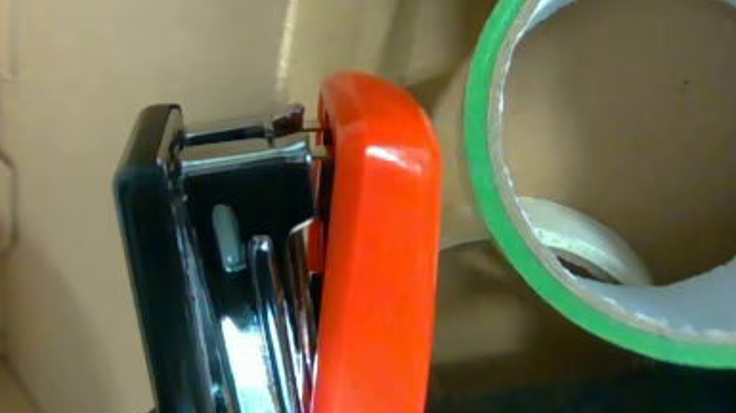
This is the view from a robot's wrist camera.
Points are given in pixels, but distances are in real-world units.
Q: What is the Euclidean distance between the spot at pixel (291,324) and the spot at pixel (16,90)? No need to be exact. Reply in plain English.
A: The distance is about 14 centimetres.
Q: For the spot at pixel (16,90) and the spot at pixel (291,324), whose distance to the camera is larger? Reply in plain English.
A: The spot at pixel (16,90), by depth.
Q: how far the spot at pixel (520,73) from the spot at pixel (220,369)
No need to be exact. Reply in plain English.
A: Just about 13 centimetres.
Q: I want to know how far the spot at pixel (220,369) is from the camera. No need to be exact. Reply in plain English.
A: I'd estimate 7 centimetres.
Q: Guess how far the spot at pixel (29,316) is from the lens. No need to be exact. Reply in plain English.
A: Around 19 centimetres.
